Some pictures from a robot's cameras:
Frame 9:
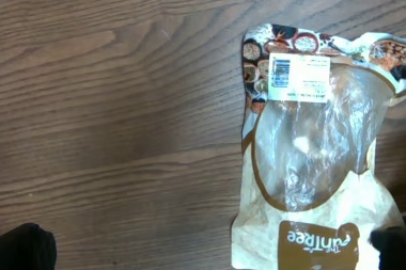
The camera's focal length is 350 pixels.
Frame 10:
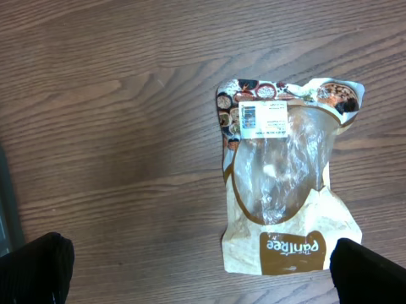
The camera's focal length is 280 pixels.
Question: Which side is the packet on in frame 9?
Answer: right

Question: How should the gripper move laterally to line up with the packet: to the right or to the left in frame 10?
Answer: right

